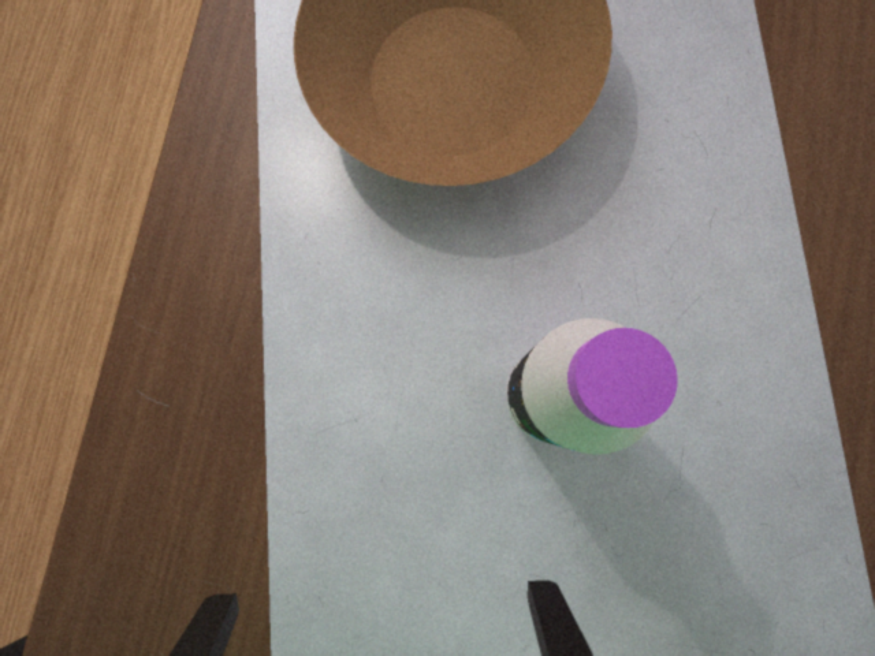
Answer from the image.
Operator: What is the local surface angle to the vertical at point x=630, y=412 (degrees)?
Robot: 90°
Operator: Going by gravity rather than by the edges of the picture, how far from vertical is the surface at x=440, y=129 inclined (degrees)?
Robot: 90°
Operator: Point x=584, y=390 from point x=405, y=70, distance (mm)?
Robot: 241 mm
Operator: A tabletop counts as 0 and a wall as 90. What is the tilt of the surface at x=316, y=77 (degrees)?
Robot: 49°
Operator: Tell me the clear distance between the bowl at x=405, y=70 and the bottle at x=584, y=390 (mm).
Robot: 83 mm
